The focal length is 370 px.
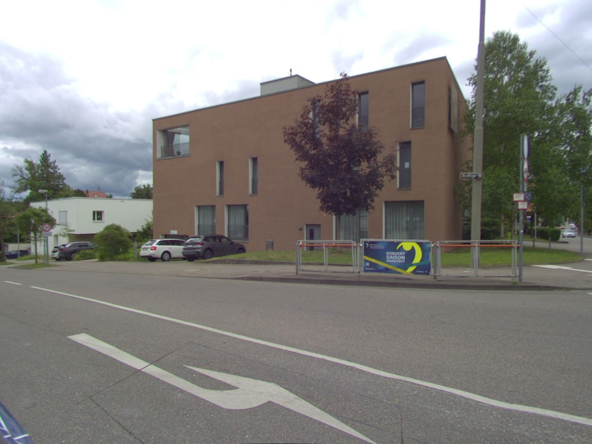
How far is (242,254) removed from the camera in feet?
62.6

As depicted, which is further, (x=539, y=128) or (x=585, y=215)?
(x=585, y=215)

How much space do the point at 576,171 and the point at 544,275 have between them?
10959 millimetres

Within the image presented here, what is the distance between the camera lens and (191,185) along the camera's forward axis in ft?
94.4

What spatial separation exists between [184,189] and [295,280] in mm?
20488

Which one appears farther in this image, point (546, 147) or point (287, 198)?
point (287, 198)

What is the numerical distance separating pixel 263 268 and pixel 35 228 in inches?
877

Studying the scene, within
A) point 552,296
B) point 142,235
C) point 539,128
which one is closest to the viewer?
point 552,296

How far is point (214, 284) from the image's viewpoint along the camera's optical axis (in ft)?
37.4

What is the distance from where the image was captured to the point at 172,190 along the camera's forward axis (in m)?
29.9

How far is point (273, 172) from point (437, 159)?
10331 millimetres

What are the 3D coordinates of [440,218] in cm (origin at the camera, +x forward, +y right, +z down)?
(1955, 754, -20)

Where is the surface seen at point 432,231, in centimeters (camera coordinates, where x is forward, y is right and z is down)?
(1976, 720, 50)

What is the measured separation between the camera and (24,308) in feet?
26.3

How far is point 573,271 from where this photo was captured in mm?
11820

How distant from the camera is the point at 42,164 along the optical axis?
77435 mm

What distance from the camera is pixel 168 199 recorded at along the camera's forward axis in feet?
99.0

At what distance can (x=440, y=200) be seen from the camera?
19.5 meters

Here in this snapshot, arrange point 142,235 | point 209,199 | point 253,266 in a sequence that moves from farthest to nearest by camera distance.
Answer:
point 142,235
point 209,199
point 253,266

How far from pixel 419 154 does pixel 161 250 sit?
16521 mm

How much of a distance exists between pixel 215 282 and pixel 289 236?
12334 millimetres

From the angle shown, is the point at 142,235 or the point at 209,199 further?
the point at 142,235

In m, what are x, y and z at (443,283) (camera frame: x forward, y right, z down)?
(9.50, 3.73, 1.53)
